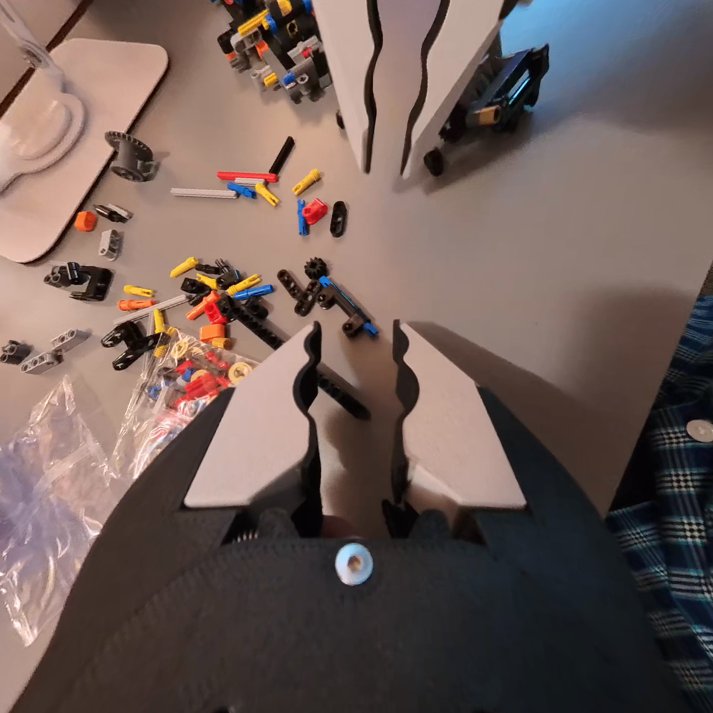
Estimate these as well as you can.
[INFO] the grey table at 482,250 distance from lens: 16 cm
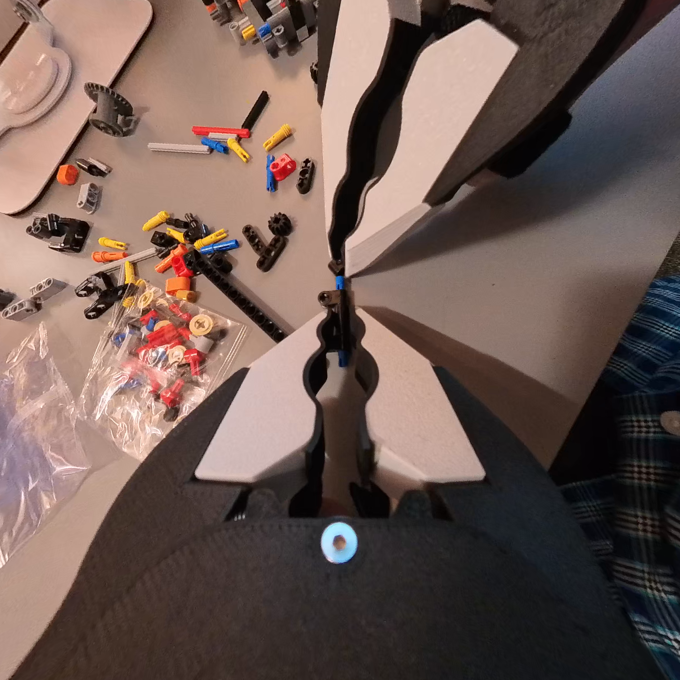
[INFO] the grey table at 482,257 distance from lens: 14 cm
